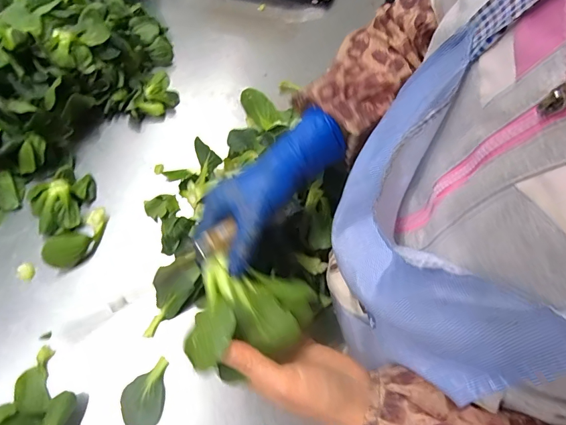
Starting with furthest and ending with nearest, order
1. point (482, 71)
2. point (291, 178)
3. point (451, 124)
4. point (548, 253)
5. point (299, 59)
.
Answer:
point (299, 59)
point (291, 178)
point (451, 124)
point (482, 71)
point (548, 253)

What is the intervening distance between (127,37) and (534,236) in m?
0.573

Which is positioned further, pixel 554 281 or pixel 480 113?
pixel 480 113

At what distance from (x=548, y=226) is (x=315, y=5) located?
0.657 m

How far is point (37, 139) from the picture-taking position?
48.0 centimetres

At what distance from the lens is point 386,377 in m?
0.292

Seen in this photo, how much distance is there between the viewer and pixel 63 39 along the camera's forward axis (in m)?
0.490

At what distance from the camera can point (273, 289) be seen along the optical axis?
1.042 ft

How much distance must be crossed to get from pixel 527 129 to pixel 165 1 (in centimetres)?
70.6

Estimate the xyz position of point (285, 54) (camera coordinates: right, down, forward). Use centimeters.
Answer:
(0.7, -38.1, 92.9)

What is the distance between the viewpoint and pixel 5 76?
49.2cm

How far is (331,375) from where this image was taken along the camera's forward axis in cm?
27.6

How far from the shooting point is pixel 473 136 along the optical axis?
0.716 ft

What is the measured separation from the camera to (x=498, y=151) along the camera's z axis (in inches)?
7.81

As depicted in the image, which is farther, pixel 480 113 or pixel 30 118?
pixel 30 118

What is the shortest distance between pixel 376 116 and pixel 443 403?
0.235m

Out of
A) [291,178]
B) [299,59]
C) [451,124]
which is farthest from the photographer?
[299,59]

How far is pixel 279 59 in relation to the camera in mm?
932

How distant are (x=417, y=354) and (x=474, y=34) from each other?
0.212m

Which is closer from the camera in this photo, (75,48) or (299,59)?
(75,48)

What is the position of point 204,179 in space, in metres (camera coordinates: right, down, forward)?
(-0.097, -0.042, 0.480)

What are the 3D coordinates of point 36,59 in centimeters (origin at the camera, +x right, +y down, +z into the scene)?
(-30.7, -19.1, 47.6)

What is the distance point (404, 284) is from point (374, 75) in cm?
19.8
